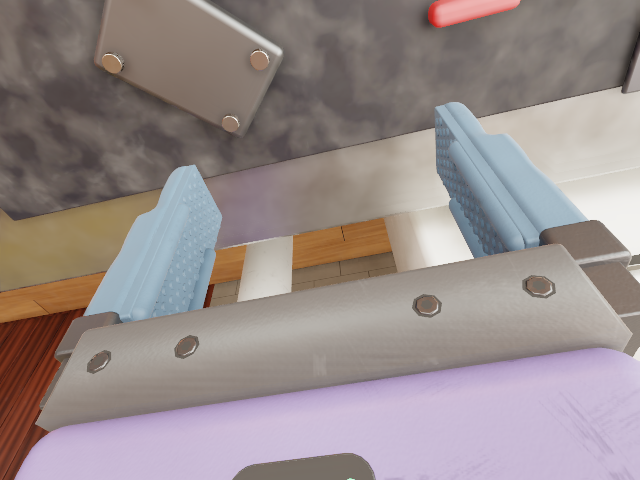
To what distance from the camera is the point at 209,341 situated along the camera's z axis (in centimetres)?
6.7

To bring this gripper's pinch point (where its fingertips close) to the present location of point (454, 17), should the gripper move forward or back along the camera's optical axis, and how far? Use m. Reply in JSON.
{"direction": "forward", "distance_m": 0.187}

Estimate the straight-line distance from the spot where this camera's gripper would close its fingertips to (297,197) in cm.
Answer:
34.9

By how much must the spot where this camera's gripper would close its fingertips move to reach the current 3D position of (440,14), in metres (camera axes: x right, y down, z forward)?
(0.111, -0.176, 0.185)

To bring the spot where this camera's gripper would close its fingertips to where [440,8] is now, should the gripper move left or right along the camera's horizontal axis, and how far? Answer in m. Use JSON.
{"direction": "right", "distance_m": 0.110}

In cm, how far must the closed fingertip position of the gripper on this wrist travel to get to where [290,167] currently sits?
32.4

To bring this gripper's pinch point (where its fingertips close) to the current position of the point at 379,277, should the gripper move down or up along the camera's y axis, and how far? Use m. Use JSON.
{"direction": "down", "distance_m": 0.037}

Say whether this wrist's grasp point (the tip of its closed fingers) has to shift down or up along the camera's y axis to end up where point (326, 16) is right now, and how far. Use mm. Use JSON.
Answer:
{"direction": "up", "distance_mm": 183}

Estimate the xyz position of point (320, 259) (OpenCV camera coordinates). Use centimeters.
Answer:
(0.2, 9.5, 178.4)

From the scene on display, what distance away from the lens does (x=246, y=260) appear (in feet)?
2.791

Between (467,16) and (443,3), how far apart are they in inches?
0.99

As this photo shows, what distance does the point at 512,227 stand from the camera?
0.084 meters

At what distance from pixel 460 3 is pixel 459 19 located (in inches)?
0.50

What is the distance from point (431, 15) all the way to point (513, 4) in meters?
0.072

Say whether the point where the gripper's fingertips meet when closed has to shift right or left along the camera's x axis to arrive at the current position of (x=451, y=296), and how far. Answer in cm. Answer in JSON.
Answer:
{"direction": "right", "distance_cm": 2.3}

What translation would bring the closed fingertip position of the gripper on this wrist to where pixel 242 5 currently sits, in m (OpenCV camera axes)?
(-0.071, -0.188, 0.192)

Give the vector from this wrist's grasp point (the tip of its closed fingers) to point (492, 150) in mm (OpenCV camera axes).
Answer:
(50, 4, -46)

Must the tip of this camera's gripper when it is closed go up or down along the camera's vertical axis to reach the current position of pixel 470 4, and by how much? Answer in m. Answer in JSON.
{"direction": "up", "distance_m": 0.182}

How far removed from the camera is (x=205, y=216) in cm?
14.7

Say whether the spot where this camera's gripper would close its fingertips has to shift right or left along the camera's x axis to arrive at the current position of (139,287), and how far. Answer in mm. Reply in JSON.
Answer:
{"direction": "left", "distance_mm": 47}
